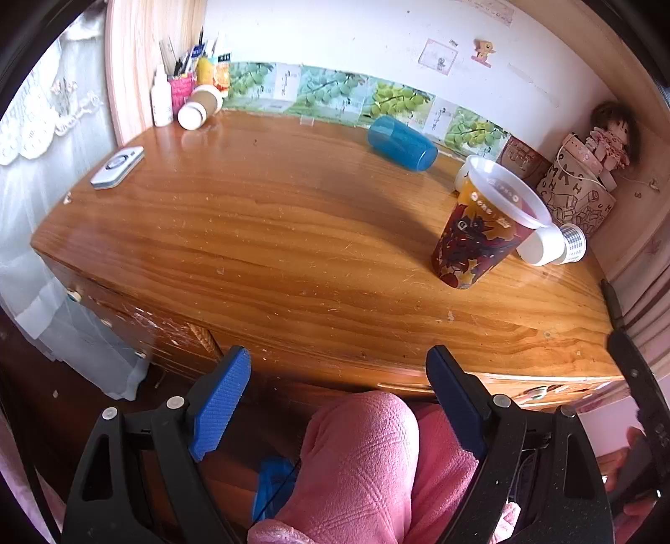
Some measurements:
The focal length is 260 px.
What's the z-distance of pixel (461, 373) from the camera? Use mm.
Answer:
~86 mm
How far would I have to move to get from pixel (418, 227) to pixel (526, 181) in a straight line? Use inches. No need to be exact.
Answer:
~21 in
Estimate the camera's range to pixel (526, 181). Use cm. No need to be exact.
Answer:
~53 cm
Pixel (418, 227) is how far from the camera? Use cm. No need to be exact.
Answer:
~29 cm
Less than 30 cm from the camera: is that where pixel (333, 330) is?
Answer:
yep
